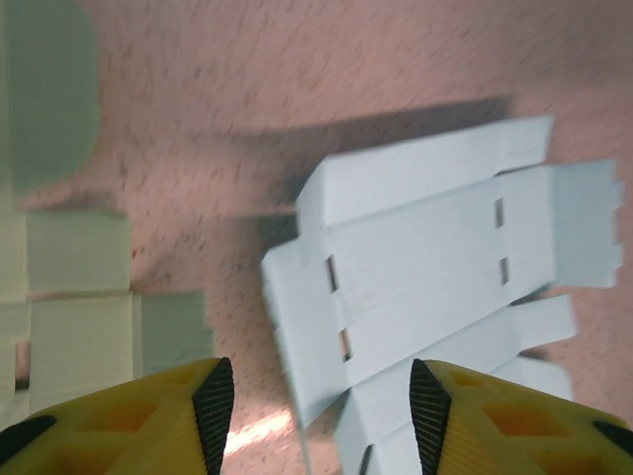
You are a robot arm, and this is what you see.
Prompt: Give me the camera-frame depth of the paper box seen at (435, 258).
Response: 265 mm

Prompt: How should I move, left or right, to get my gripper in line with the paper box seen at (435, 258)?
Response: right

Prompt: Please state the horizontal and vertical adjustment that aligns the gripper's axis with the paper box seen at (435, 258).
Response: 78 mm to the right, 61 mm down

